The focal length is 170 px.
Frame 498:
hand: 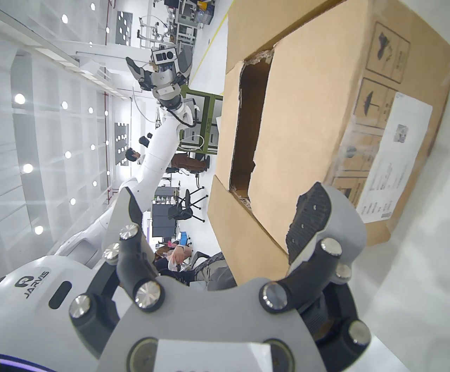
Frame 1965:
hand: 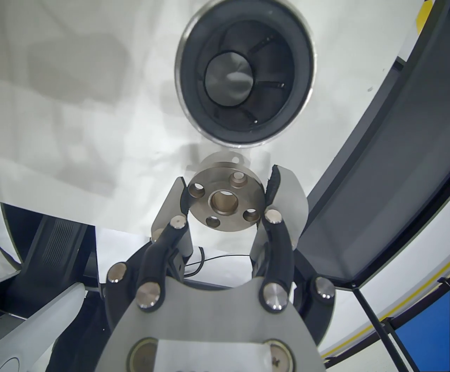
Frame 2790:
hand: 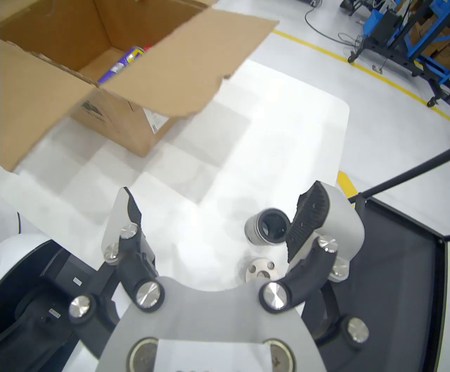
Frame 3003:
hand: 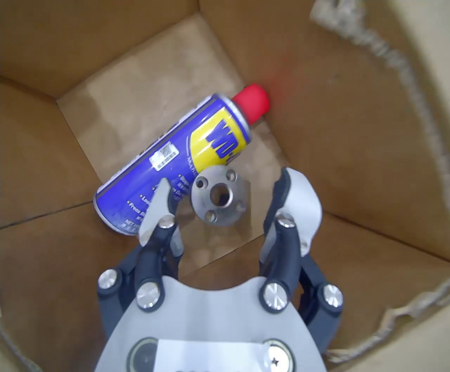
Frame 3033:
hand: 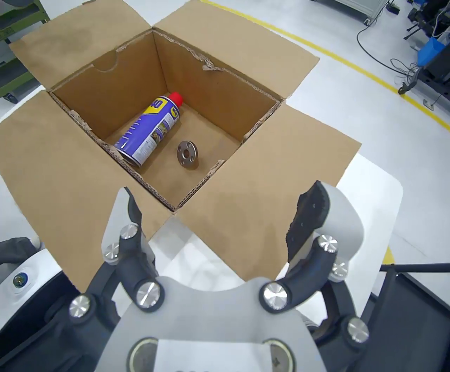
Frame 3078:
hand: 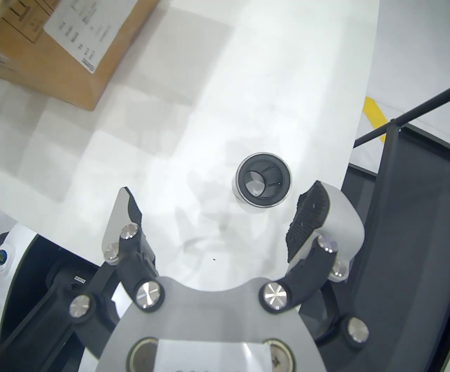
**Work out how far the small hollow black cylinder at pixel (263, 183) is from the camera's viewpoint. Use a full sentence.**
The small hollow black cylinder at pixel (263, 183) has a depth from the camera of 8.8 inches.

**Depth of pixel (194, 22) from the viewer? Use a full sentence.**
The estimated depth of pixel (194, 22) from the camera is 10.0 inches.

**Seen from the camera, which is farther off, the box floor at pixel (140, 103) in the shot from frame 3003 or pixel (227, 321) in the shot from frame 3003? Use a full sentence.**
Checking the box floor at pixel (140, 103) in the shot from frame 3003 against pixel (227, 321) in the shot from frame 3003, the farther from the camera turns out to be the box floor at pixel (140, 103) in the shot from frame 3003.

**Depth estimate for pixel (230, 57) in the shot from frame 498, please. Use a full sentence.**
From the lens, pixel (230, 57) in the shot from frame 498 is about 12.7 inches away.

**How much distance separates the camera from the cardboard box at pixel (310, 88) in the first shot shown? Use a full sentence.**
As far as I can tell, the cardboard box at pixel (310, 88) in the first shot shown is 5.8 inches from the camera.

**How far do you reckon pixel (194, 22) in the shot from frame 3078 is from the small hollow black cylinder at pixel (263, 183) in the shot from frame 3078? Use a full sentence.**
The distance from pixel (194, 22) in the shot from frame 3078 to the small hollow black cylinder at pixel (263, 183) in the shot from frame 3078 is 11.0 inches.

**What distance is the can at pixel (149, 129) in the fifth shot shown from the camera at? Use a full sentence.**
The can at pixel (149, 129) in the fifth shot shown sits 13.3 inches from the camera.

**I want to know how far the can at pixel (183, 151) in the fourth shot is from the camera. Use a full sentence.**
The range from the camera to the can at pixel (183, 151) in the fourth shot is 5.8 inches.

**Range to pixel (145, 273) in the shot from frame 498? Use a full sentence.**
The range from the camera to pixel (145, 273) in the shot from frame 498 is 2.6 inches.

